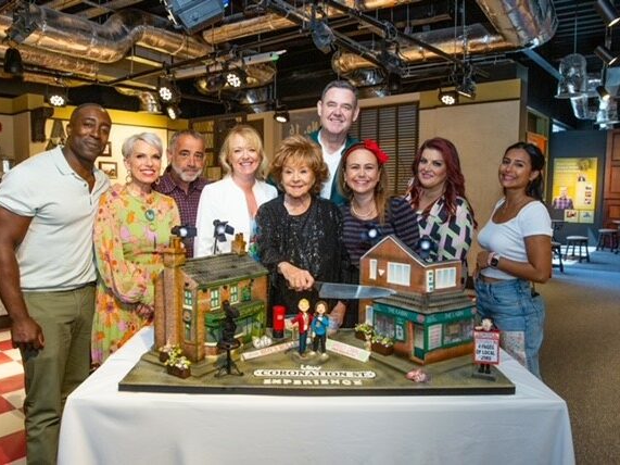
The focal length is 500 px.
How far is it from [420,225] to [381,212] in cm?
28

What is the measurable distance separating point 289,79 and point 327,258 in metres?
7.72

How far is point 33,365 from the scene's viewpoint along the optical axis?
200 cm

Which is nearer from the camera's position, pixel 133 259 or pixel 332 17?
pixel 133 259

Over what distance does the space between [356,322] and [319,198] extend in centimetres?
54

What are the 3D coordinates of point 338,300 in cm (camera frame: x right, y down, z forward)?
(11, 28, 202)

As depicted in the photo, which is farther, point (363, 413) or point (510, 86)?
point (510, 86)

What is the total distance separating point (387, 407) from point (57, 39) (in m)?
5.78

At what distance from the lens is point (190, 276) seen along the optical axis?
1.51 metres

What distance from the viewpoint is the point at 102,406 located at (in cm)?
133

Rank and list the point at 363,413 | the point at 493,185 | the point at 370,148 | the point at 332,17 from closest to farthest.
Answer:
the point at 363,413, the point at 370,148, the point at 332,17, the point at 493,185

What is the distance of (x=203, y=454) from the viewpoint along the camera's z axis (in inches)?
52.4

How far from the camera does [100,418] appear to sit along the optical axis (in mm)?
1338

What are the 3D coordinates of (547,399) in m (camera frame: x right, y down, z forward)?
(0.64, 0.45, 1.35)

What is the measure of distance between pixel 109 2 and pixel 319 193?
5524 millimetres

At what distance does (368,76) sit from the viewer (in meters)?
7.43

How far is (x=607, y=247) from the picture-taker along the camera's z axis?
507 inches

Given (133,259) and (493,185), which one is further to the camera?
(493,185)

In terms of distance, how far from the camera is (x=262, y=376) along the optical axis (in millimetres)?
1428

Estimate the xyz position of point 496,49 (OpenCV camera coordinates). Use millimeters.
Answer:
(2183, -2138, 5826)

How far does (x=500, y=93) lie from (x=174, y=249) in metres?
6.66

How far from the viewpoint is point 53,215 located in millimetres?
1964

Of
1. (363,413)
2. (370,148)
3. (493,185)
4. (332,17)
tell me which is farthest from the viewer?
(493,185)
